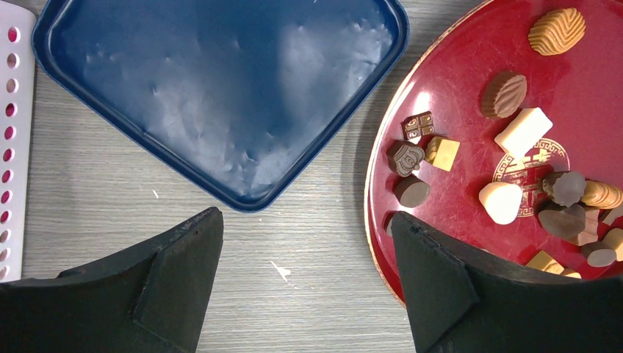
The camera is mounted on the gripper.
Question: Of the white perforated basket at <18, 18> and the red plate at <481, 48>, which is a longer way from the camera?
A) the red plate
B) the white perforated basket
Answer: A

